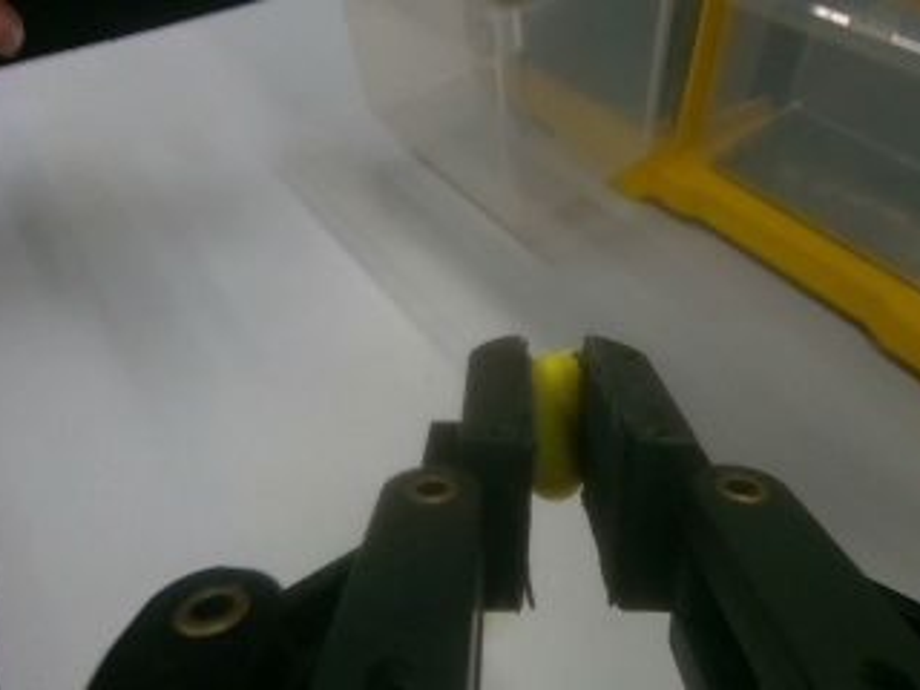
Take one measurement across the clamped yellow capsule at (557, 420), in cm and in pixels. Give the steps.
Actual size ≈ 2.3 cm
Edges: (557, 352), (557, 498)
Apparent size = 498 - 352 = 146 px
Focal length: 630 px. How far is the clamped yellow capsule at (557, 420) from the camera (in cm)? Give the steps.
Distance = focal length · actual size / apparent size = 630 · 2.3 / 146 = 9.9 cm
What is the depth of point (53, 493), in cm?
19.7
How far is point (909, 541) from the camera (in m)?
0.179
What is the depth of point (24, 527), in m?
0.189
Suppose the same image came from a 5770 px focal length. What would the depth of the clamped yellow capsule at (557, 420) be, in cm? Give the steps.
Distance = focal length · actual size / apparent size = 5770 · 2.3 / 146 = 90.9 cm
